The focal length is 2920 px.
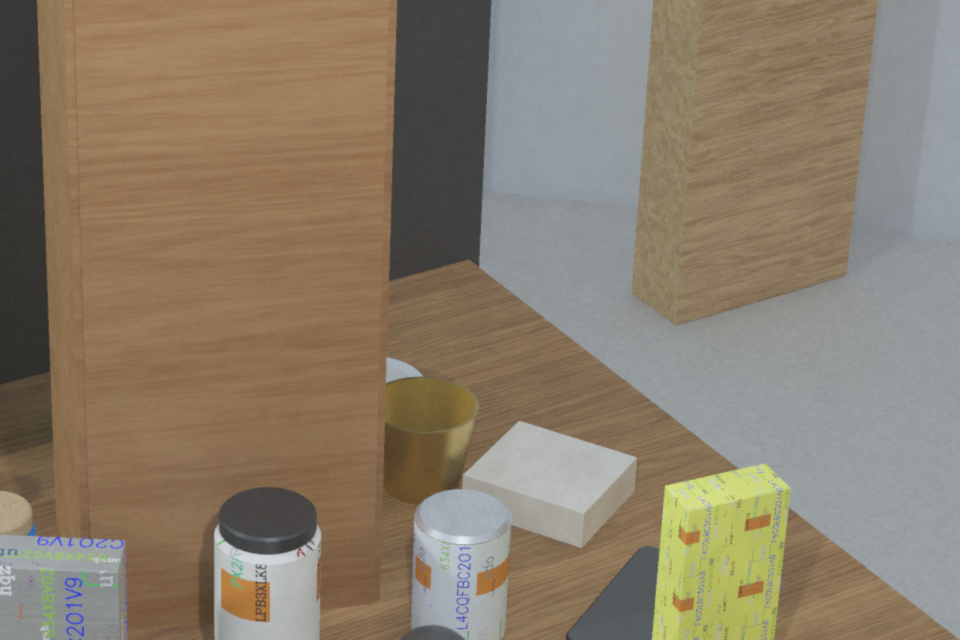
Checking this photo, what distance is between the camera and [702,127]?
445.3 cm

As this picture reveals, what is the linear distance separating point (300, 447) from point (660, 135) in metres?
2.368

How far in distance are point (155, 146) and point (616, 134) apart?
113.75 inches

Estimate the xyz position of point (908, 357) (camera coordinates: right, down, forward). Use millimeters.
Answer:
(668, 58, 4559)

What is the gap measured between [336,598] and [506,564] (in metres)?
0.150

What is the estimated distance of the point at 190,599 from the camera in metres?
2.261

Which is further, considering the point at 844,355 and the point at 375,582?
the point at 844,355

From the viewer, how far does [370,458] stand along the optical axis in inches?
88.17

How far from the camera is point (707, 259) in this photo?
4.585 m

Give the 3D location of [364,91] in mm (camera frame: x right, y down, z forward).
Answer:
(-82, -163, 2085)

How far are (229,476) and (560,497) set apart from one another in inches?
12.23

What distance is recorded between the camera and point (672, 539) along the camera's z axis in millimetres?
2165

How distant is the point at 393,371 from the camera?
258.7cm

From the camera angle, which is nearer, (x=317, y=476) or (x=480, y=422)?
(x=317, y=476)

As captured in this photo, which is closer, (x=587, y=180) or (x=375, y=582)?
(x=375, y=582)

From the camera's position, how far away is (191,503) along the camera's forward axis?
2219 millimetres

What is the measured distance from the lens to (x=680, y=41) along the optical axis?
4.412 meters
